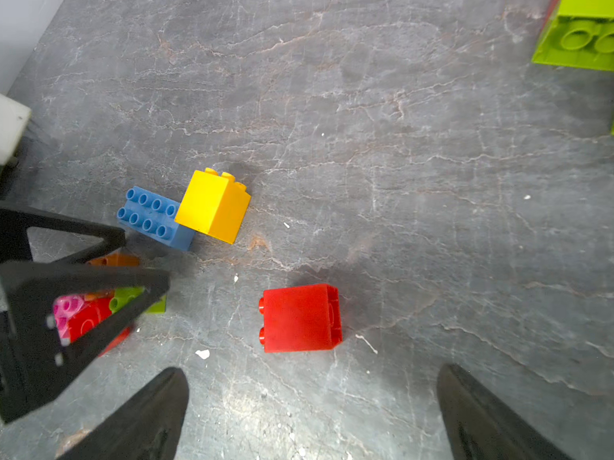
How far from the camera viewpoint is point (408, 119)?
0.186 m

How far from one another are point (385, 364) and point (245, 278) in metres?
0.108

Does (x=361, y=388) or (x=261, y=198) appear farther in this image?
(x=261, y=198)

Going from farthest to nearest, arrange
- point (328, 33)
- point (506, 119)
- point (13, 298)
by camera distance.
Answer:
point (328, 33), point (506, 119), point (13, 298)

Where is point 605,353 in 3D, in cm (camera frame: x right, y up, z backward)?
(14.5, -5.6, -12.6)

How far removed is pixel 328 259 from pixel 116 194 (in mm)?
223

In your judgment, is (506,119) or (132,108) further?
(132,108)

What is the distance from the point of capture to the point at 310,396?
0.163 m

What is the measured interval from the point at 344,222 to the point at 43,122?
40.6 centimetres

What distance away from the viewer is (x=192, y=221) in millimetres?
184

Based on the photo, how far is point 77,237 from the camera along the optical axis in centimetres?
26.5

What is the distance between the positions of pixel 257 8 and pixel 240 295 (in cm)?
26.1

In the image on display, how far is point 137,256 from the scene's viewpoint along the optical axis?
0.769ft

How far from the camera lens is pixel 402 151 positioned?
182 millimetres

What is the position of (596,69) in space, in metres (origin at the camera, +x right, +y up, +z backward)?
(0.176, 0.091, -0.157)

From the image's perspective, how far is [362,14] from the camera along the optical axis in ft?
0.727

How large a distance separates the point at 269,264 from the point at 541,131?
0.625 ft

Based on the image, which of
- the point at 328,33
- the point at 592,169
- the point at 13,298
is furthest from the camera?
the point at 328,33

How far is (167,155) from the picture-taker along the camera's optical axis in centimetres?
25.4

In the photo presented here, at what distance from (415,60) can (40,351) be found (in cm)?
27.8

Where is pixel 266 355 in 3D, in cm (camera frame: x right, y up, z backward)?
(-2.7, -7.8, -17.8)

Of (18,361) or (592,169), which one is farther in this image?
(592,169)

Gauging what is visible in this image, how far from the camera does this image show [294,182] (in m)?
0.203
